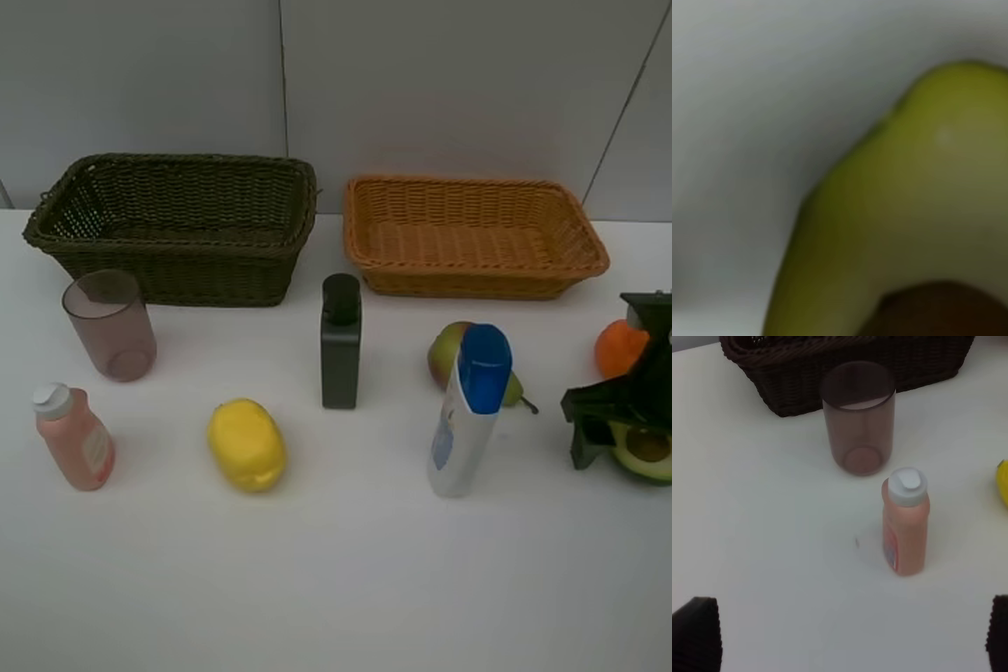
From the camera, how far is the avocado at (971, 192) (cm)? Number only. 9.1
Based on the hand-eye camera, up or down to aim at the avocado at (971, 192)? up
Check whether the avocado at (971, 192) lies right of the TCP. (yes/no) Yes
